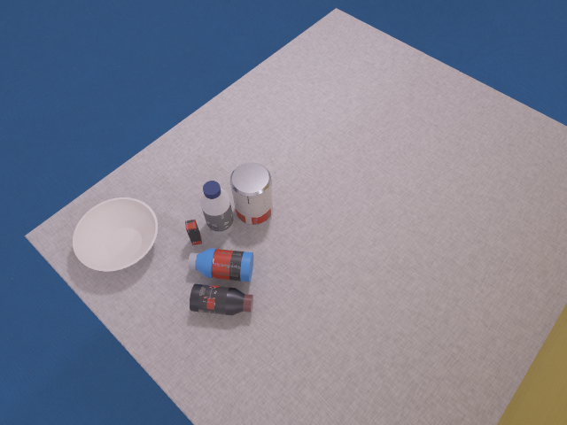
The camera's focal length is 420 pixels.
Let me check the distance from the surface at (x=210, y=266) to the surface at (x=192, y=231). approximately 3.0 inches
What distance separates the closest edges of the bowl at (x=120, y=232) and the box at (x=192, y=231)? approximately 2.1 inches
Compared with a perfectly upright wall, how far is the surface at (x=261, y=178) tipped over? approximately 90°
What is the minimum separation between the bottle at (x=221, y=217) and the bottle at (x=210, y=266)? approximately 1.7 inches
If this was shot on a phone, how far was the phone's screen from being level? approximately 31°
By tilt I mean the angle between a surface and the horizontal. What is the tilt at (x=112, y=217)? approximately 47°
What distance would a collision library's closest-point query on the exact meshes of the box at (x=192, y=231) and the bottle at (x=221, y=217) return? approximately 0.7 inches
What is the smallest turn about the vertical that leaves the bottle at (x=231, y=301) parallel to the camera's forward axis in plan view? approximately 83°
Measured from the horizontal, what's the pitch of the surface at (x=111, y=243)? approximately 1°
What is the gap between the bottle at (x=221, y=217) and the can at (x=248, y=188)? approximately 0.3 inches
